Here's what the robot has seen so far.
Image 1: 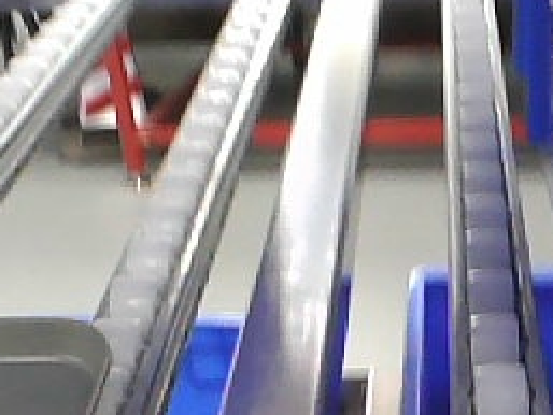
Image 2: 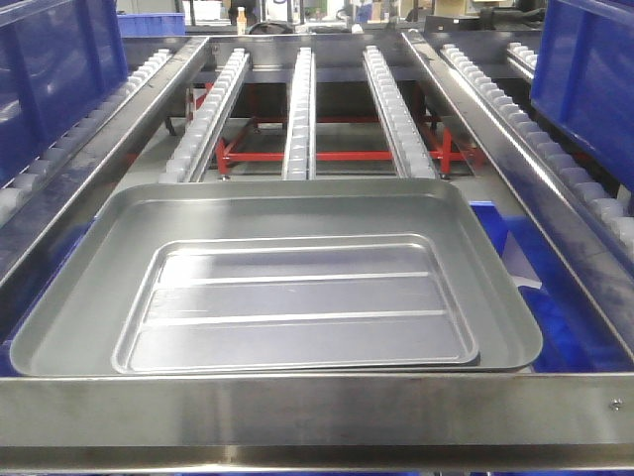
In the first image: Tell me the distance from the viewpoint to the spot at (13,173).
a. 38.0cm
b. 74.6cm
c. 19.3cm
b.
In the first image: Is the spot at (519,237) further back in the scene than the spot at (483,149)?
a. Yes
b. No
b.
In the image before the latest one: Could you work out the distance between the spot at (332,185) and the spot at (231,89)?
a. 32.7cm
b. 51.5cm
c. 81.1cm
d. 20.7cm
d.
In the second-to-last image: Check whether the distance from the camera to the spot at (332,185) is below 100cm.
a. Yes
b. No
a.
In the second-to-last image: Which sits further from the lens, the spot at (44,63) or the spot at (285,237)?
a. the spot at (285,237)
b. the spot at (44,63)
b.
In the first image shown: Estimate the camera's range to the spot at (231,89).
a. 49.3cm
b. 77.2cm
b.
